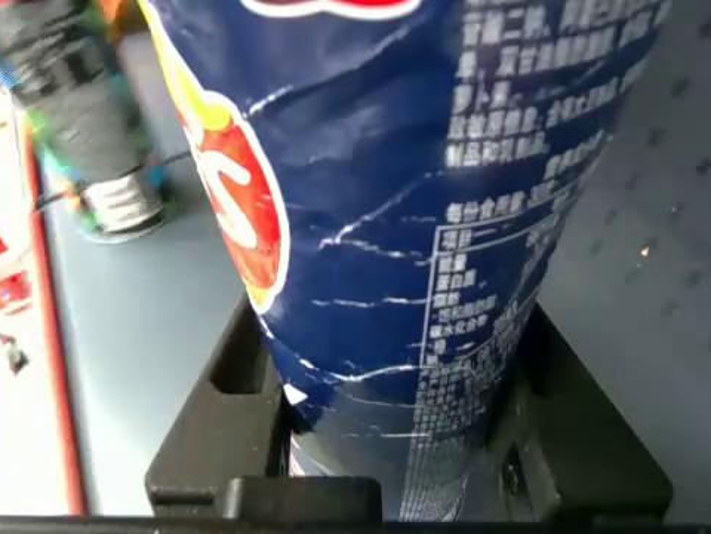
Can you tell if the spot at pixel (682, 229) is closer to the camera than the spot at pixel (153, 232)?
1: Yes 2: No
1
How far away does the spot at pixel (667, 260) sit from the point where this was shot?
1: 0.246 meters 2: 0.809 meters 3: 1.469 meters 4: 0.446 meters
1
how about the spot at pixel (159, 321), is it farther than 0.2 meters from the camera
1: Yes 2: No
1
Checking: how far is the spot at pixel (608, 257) from my camera right now?
1: 0.182 meters 2: 0.121 meters 3: 0.275 meters
3
Is the spot at pixel (76, 226) nearer than 0.2 meters to the camera or not?
1: No 2: Yes
1
So how far away from us is the spot at pixel (667, 373) in this picture?
1: 0.425 meters 2: 0.133 meters 3: 0.074 meters 4: 0.237 meters
4
